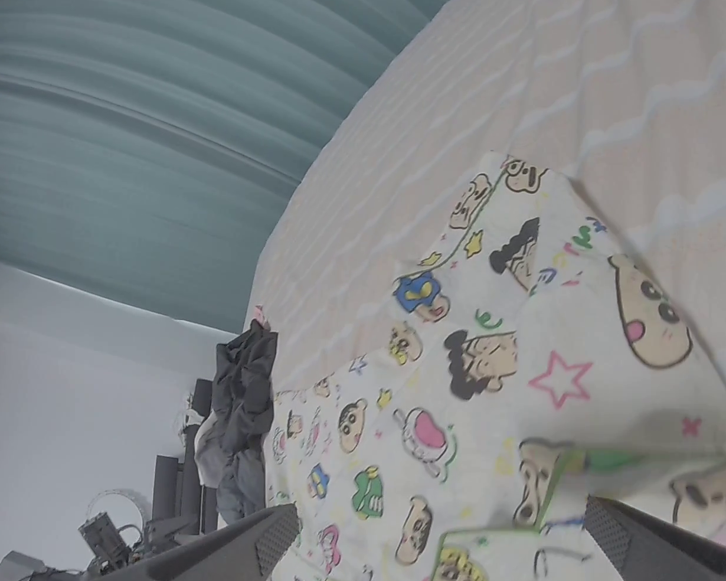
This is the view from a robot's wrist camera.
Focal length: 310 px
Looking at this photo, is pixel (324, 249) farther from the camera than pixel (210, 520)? no
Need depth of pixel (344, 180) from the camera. approximately 69.1 cm
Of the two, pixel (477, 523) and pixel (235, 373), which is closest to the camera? pixel (477, 523)
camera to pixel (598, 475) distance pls approximately 8.0 cm
